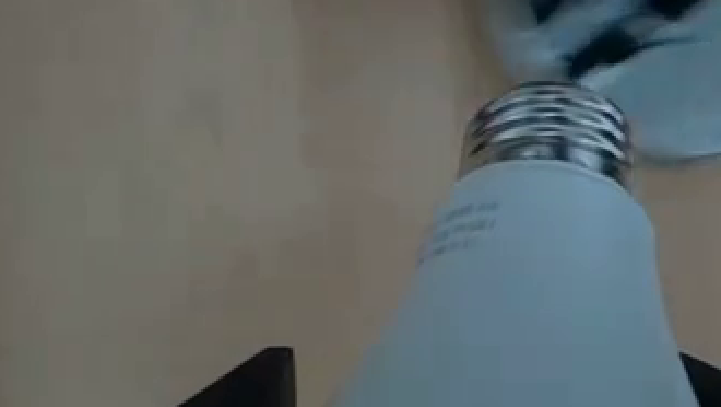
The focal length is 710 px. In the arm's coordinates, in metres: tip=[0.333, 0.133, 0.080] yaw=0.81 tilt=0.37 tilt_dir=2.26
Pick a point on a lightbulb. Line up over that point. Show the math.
Lightbulb: pixel (542, 314)
Going straight down, the gripper lands at: (472, 372)
Error right in the image ≈ 0.002 m
Error up in the image ≈ 0.011 m
Image right, in the arm's axes = (cos(yaw), sin(yaw)) = (cos(0.81), sin(0.81)) = (0.689, 0.724)
Image up, in the arm's axes = (-sin(yaw), cos(yaw)) = (-0.724, 0.689)
Move = error right * image right + error up * image up = 0.002 * (0.689, 0.724) + 0.011 * (-0.724, 0.689) = (-0.007, 0.009) m
Target = tip + move = (0.333, 0.133) + (-0.007, 0.009) = (0.326, 0.142) m
Distance to move = sqrt((-0.007)^2 + 0.009^2) = 0.011 m
Lined up before moving (within 0.02 m)? 0.011 < 0.02, so yes
